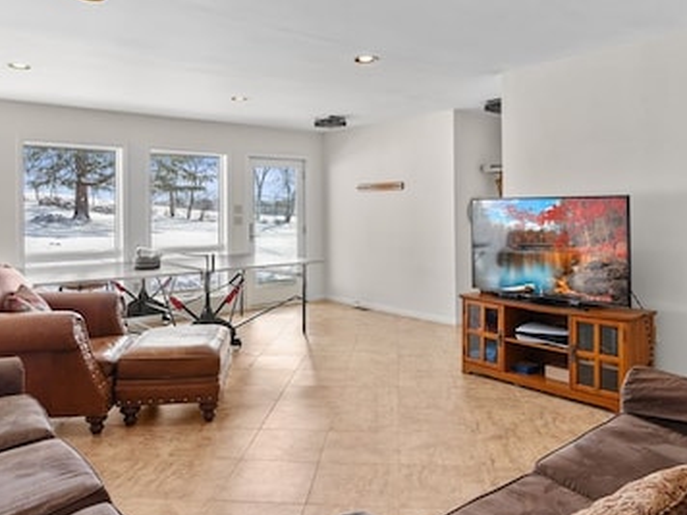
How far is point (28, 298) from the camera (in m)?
3.324
